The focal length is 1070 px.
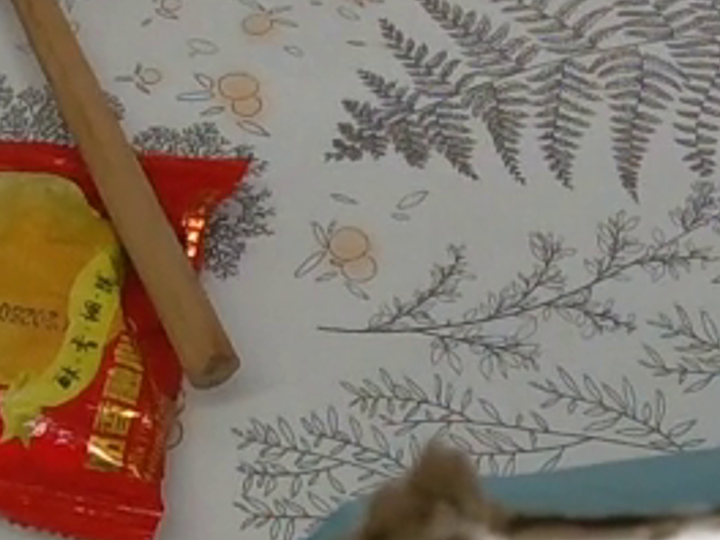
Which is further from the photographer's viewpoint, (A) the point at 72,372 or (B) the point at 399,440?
(B) the point at 399,440

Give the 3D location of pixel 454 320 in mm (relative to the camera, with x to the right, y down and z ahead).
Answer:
(23, 12, 263)

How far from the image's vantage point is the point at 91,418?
0.724 ft

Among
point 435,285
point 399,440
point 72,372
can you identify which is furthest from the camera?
point 435,285

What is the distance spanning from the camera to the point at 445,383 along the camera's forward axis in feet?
0.831

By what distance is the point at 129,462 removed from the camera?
218mm

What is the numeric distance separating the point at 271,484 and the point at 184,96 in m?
0.115

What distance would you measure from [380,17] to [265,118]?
0.051m

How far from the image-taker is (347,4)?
0.317 meters

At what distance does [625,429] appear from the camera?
0.819 feet

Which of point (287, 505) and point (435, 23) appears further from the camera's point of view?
point (435, 23)

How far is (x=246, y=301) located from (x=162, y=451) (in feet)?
0.162

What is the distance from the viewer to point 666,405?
254mm

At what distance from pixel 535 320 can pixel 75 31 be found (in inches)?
6.11

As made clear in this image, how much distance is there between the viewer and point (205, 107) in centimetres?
29.3

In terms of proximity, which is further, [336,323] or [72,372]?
[336,323]

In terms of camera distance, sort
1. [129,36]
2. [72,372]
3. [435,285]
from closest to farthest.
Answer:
1. [72,372]
2. [435,285]
3. [129,36]

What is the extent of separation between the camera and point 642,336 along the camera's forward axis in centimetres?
26.4

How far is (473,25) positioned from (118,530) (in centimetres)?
18.1

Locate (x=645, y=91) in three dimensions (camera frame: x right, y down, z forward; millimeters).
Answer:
(82, -51, 306)

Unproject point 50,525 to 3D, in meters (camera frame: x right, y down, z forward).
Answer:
(-0.063, 0.052, 0.216)

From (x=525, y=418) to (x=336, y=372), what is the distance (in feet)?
0.149

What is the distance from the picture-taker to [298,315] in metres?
0.261
